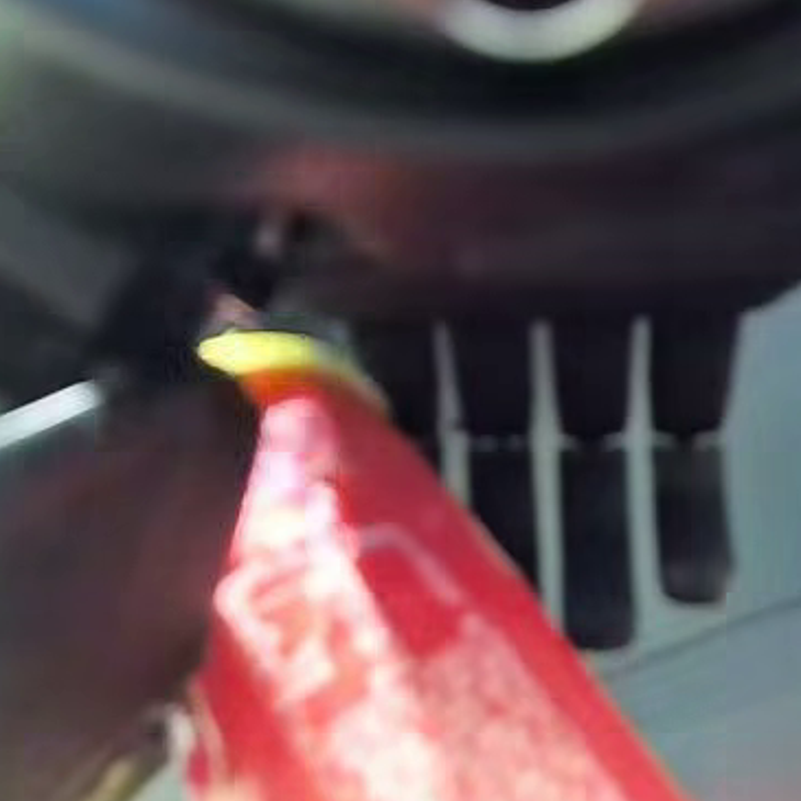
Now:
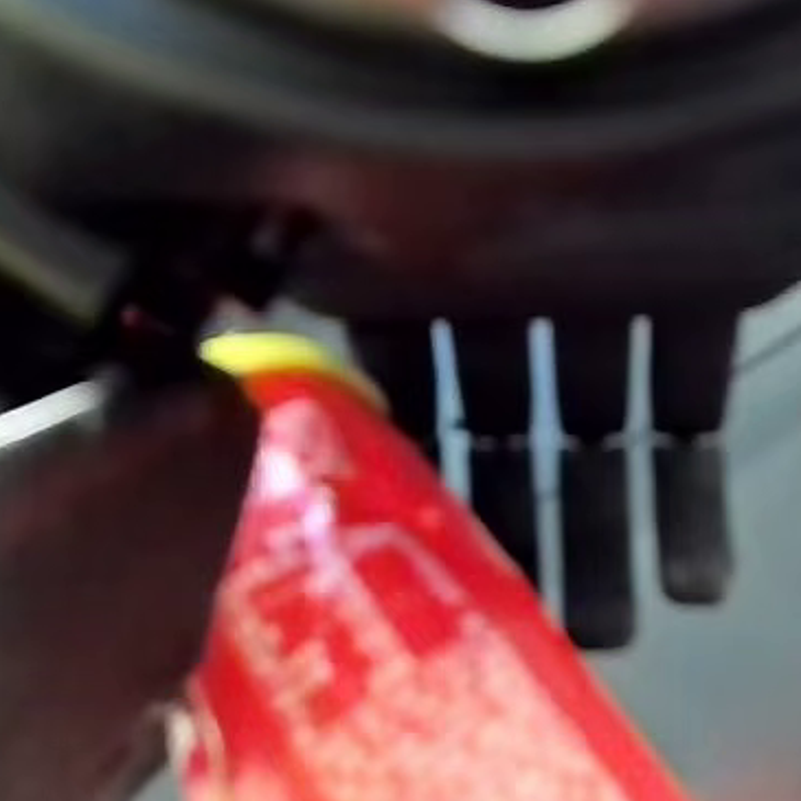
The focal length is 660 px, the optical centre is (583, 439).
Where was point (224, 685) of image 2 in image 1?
moved
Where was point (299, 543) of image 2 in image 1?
moved
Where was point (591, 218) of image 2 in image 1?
on the gripper
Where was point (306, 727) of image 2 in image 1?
moved
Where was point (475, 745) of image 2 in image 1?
moved
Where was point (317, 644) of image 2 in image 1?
moved
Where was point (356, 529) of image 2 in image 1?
moved
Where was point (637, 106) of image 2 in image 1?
on the gripper
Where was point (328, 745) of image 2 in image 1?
moved
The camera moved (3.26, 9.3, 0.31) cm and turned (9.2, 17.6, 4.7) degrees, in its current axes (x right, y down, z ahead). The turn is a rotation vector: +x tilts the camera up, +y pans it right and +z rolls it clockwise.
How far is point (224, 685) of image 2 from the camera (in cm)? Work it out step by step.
Match in image 1: it moved, so can't triangulate
Estimated depth ≈ 8.7 cm
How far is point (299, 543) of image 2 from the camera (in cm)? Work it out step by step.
Match in image 1: it moved, so can't triangulate
Estimated depth ≈ 9.1 cm
